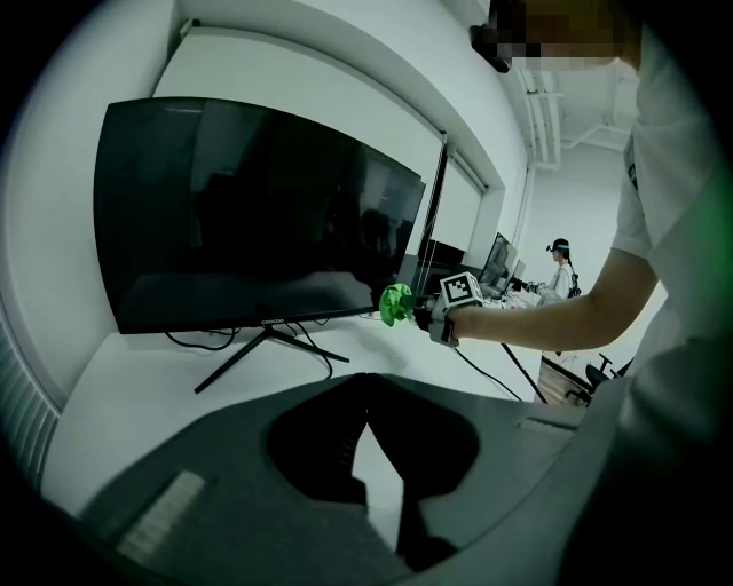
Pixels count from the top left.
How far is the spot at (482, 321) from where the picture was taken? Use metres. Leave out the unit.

0.31

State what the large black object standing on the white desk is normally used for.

Displaying images from a computer

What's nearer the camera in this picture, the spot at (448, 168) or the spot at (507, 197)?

spot at (448, 168)

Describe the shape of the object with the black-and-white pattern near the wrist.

It is shaped like a cube.

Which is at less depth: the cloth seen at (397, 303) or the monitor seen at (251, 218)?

monitor

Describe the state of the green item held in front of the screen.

It is crumpled and bunched up.

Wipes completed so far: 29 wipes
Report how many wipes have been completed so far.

29 wipes

